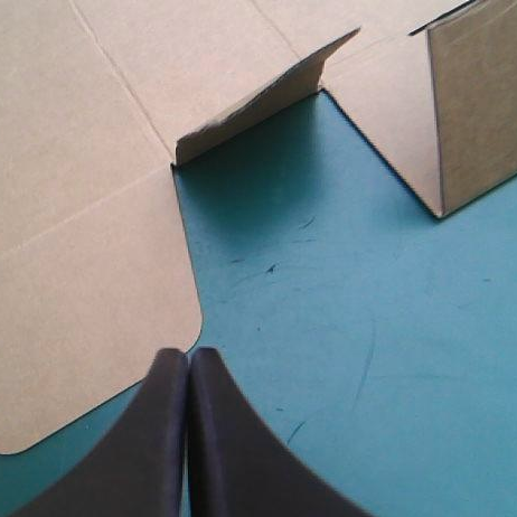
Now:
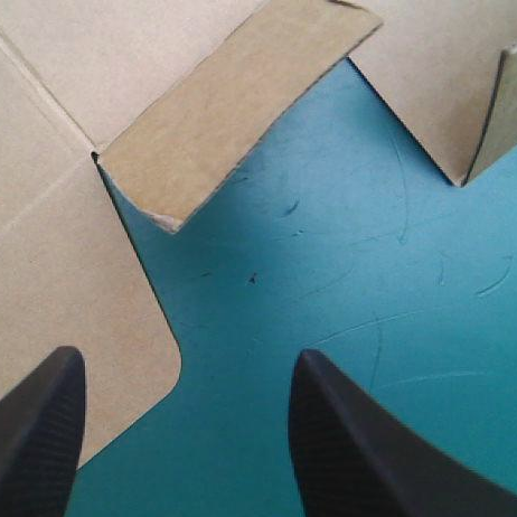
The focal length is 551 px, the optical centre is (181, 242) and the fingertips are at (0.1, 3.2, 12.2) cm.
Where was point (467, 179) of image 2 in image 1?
[444, 207]
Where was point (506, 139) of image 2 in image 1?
[463, 158]
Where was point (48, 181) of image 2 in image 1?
[133, 175]
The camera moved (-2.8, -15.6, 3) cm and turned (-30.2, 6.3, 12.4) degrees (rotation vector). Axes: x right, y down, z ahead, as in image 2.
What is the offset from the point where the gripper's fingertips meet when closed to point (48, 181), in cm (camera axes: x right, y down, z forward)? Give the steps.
Same point in image 1: (133, 175)
Lens distortion: small
Corrected for the turn = (133, 175) rotated by (30.2, -6.3, -12.4) degrees = (-3, -153)
Shift in y = -153 - 181 = -334 px
Pixels from centre = -153 - 242 = -395 px
Depth = (focal length * move down - pixels from centre * move ahead) / shift = (551 * (-15.6) - (-395) * 3) / (-334) = (-8595.6 - (-1185)) / (-334) = -7410.6 / (-334) = 22.2 cm
Right of the camera = (x - centre x) * depth / focal length = (48 - 181) * 22.2 / 551 = -5.4 cm
Down from the camera = (y - centre y) * depth / focal length = (181 - 242) * 22.2 / 551 = -2.5 cm
Offset = (right, down, depth) - fingertips = (-5.4, -2.5, 22.2) - (0.1, 3.2, 12.2) = (-5.5, -5.7, 10.0) cm
Between the fingers? no
